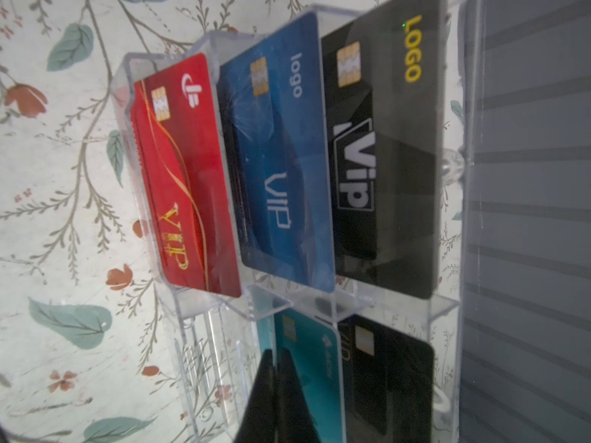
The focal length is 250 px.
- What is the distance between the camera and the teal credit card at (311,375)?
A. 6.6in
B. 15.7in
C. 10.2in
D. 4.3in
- D.
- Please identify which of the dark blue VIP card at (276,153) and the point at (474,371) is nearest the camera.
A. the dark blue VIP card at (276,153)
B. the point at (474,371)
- A.
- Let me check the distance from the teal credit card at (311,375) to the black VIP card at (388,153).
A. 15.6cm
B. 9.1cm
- B.
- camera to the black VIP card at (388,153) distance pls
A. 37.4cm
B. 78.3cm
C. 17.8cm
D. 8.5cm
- D.
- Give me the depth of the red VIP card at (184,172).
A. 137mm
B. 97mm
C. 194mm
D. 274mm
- B.
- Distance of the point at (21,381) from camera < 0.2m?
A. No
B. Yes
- B.
